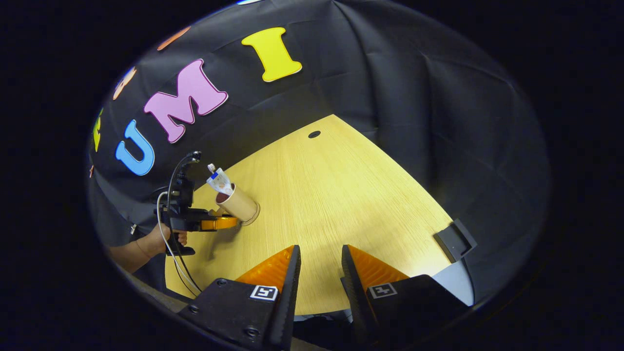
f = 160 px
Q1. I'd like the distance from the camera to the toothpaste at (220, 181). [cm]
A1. approximately 34.8 centimetres

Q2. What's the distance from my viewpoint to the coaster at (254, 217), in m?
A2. approximately 0.422 metres

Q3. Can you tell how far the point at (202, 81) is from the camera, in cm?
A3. approximately 39.2 centimetres

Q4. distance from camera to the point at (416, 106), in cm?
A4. approximately 47.7 centimetres

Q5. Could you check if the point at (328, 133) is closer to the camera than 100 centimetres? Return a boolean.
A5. true

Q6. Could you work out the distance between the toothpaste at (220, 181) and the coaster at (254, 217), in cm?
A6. approximately 15.4 centimetres

